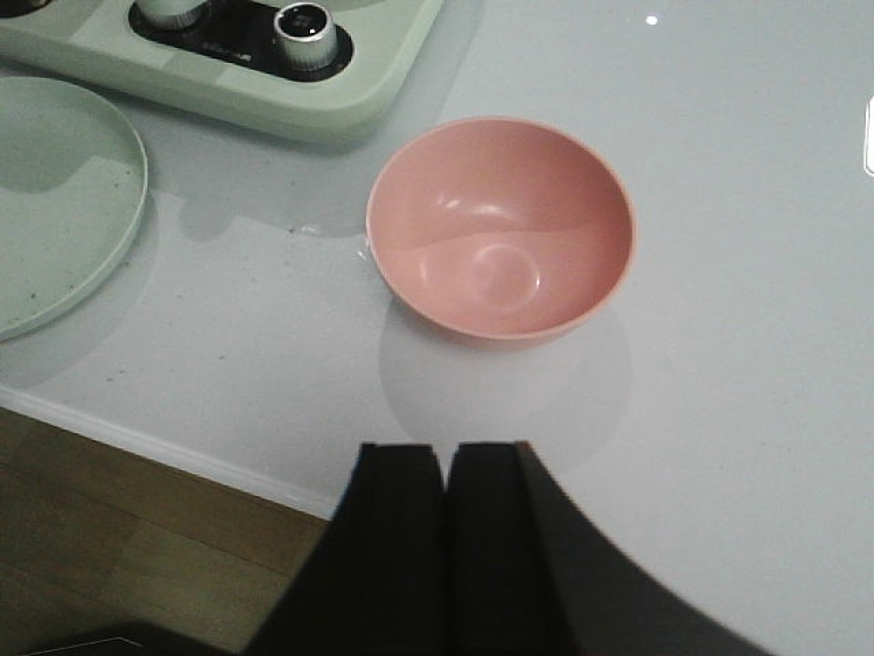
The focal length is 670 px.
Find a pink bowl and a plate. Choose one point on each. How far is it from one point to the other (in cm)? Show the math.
Pink bowl: pixel (501, 226), depth ≈ 38.9 cm
Plate: pixel (74, 170), depth ≈ 40.8 cm
Offset in the image plane ≈ 25.8 cm
Depth offset = 40.8 - 38.9 = 1.9 cm
Distance = √(offset in the image plane² + depth offset²) = √(25.8² + 1.9²) = 25.9 cm
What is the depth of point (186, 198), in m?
0.405
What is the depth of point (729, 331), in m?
0.376
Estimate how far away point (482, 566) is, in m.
0.082
